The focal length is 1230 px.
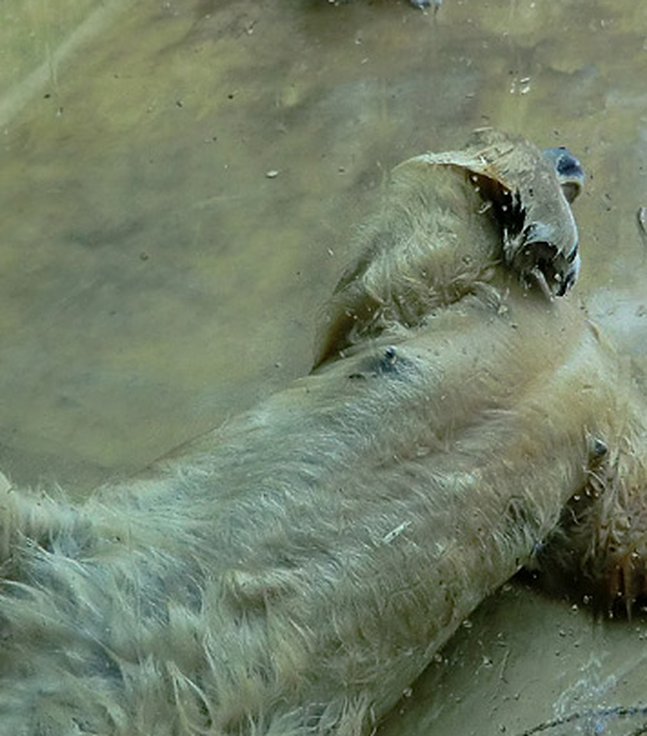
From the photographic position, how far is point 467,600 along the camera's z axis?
2.05m

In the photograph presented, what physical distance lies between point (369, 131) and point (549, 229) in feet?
5.61

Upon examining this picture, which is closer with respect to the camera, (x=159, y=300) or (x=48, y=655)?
(x=48, y=655)

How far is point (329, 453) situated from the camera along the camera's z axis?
6.65 ft

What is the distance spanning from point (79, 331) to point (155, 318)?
20cm

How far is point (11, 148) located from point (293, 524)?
2.59 meters

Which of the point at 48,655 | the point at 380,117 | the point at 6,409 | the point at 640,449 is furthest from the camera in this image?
the point at 380,117

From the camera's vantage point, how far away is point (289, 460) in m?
2.02

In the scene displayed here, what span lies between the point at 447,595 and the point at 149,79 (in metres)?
3.01

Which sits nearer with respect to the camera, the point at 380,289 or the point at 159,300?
the point at 380,289

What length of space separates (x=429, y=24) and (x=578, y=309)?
2.57 m

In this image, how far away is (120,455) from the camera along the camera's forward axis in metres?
2.78

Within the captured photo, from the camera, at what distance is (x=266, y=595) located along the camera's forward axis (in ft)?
6.03

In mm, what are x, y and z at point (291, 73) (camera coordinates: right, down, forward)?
(-114, -1062, 4509)

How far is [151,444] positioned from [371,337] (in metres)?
0.66

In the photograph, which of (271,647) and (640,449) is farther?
(640,449)

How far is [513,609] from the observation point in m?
2.22

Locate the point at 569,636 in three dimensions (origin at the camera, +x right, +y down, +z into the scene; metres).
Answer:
(0.44, 0.48, 2.16)

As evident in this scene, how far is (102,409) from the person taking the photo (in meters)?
2.95

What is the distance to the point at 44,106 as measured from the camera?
14.3 ft

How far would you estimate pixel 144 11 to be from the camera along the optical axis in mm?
5059

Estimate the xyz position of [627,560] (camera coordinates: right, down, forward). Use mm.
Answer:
(549, 347, 2192)

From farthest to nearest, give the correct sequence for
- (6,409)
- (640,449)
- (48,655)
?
(6,409), (640,449), (48,655)
